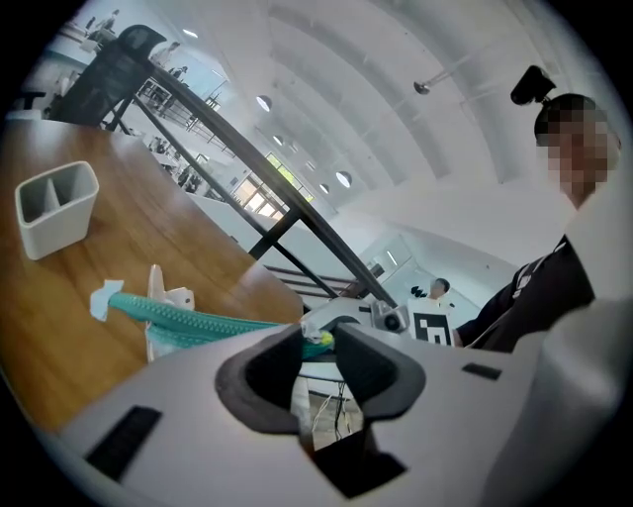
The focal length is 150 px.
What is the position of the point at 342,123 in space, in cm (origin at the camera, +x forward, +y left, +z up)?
(337.5, -73.3, 356.9)

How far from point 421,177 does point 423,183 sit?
0.176 metres

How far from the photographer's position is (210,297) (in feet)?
0.866

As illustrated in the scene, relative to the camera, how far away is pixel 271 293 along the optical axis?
1.507 ft

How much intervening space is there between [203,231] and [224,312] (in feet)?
0.855

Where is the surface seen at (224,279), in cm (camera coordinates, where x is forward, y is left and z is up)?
(33.2, 22.9, -7.1)

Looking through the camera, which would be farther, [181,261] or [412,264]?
[412,264]

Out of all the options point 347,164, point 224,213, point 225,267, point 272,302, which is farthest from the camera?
point 347,164

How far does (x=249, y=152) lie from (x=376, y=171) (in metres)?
4.782

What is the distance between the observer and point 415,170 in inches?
119.06

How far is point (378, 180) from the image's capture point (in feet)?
14.756

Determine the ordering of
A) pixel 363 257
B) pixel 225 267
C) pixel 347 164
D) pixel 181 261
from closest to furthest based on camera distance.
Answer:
pixel 181 261 → pixel 225 267 → pixel 363 257 → pixel 347 164

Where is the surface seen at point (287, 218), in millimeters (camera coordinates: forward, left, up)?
(626, 125, 141)

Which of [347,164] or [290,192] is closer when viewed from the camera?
[290,192]

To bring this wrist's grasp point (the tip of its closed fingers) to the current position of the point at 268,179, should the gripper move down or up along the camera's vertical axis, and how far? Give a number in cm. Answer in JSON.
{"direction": "up", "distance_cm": 33.0}

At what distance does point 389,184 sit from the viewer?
426.6 centimetres

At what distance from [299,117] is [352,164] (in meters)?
2.421

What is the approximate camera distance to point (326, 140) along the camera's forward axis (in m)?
4.301

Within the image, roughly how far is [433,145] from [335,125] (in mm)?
2781

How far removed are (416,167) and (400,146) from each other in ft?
2.181

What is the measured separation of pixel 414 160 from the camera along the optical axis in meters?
2.805

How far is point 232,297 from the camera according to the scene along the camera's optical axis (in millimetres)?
318

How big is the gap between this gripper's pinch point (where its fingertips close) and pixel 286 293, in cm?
45.1

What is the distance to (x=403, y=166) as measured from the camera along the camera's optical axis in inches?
128.49

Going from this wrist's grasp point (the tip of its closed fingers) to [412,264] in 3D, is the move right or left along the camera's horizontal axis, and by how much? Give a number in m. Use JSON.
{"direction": "right", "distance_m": 2.791}

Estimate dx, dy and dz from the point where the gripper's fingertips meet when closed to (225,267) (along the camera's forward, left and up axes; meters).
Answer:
(0.255, 0.255, 0.008)

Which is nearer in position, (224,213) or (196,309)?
(196,309)
